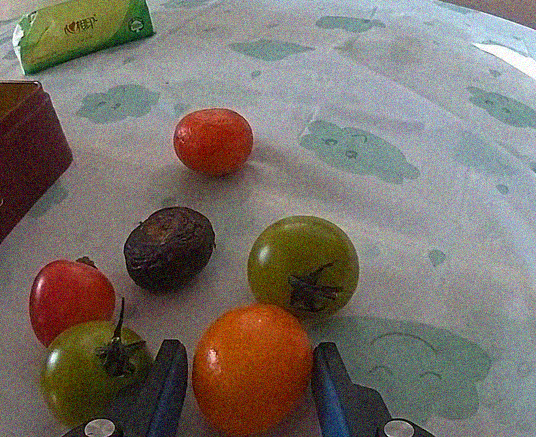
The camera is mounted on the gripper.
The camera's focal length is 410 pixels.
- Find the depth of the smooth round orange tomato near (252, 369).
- 99 mm from the camera.
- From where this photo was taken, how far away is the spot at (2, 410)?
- I'd say 115 mm.
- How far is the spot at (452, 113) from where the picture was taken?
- About 237 mm.
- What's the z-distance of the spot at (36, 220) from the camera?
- Roughly 185 mm.
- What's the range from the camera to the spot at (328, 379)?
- It's roughly 97 mm from the lens.
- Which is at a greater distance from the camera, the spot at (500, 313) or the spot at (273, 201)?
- My answer is the spot at (273, 201).
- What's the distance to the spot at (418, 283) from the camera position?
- Depth: 151 mm.
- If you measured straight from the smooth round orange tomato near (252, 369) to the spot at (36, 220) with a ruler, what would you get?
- I'd say 149 mm.
